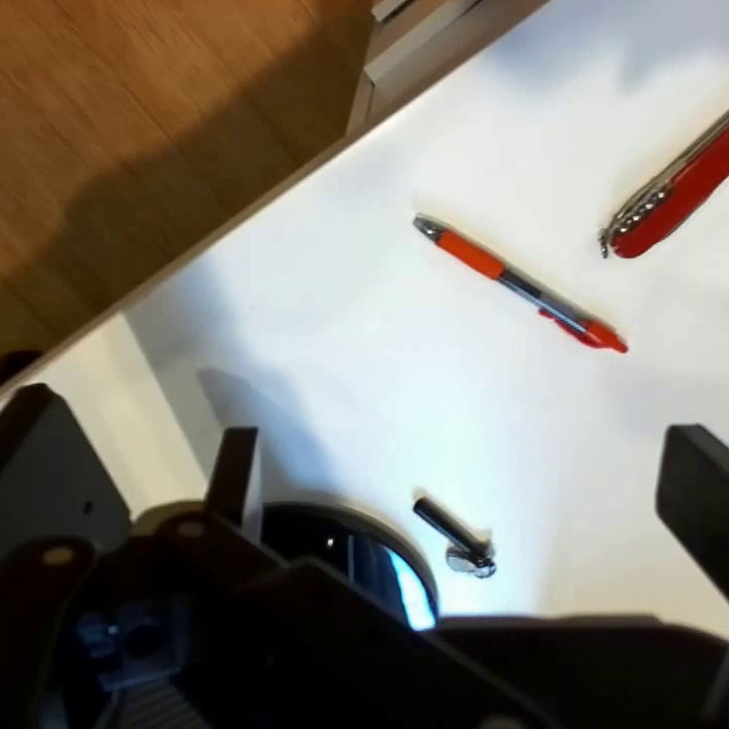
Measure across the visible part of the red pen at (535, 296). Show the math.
Actual size ≈ 14.2 cm
Endpoints: (413, 221), (625, 351)
Size in pixels = √((625 − 413)² + (351 − 221)²) = 249 px
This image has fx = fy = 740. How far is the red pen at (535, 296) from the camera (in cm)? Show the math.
Depth = focal length × actual size ÷ size in pixels = 740 × 14.2 ÷ 249 = 42.2 cm
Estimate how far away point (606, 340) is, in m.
0.411
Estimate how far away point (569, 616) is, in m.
0.541
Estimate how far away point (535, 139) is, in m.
0.365
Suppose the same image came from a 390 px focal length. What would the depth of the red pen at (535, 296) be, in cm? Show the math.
Depth = focal length × actual size ÷ size in pixels = 390 × 14.2 ÷ 249 = 22.2 cm
